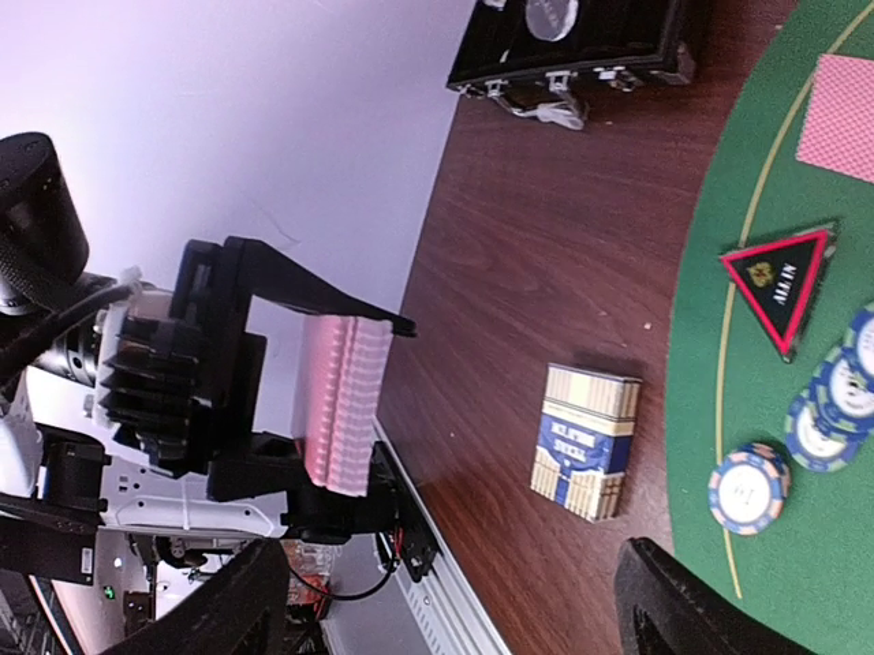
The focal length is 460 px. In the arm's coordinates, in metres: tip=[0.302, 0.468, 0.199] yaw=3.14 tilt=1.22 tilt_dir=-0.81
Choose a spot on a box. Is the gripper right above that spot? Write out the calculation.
Box: at (590, 405)
Where the gripper would land: (771, 493)
Offset right in the picture ≈ -0.109 m
Offset up in the picture ≈ 0.062 m
Picture right, in the arm's axes = (cos(yaw), sin(yaw)) = (cos(3.14), sin(3.14)) = (-1.000, 0.002)
Picture up, in the arm's axes = (-sin(yaw), cos(yaw)) = (-0.002, -1.000)
Move = offset right × picture right + offset up × picture up = -0.109 × (-1.000, 0.002) + 0.062 × (-0.002, -1.000) = (0.109, -0.062) m
New position = tip + move = (0.302, 0.468) + (0.109, -0.062) = (0.411, 0.406) m
Length of the move = √(0.109² + (-0.062)²) = 0.125 m
Lined up (within 0.02 m)? 0.125 ≥ 0.02, so no
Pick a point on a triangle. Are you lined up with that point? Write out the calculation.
Triangle: at (779, 273)
Where the gripper would land: (771, 493)
Offset right in the picture ≈ 0.022 m
Offset up in the picture ≈ 0.099 m
Picture right, in the arm's axes = (cos(yaw), sin(yaw)) = (cos(3.14), sin(3.14)) = (-1.000, 0.002)
Picture up, in the arm's axes = (-sin(yaw), cos(yaw)) = (-0.002, -1.000)
Move = offset right × picture right + offset up × picture up = 0.022 × (-1.000, 0.002) + 0.099 × (-0.002, -1.000) = (-0.022, -0.099) m
New position = tip + move = (0.302, 0.468) + (-0.022, -0.099) = (0.280, 0.369) m
Length of the move = √((-0.022)² + (-0.099)²) = 0.101 m
Lined up (within 0.02 m)? 0.101 ≥ 0.02, so no
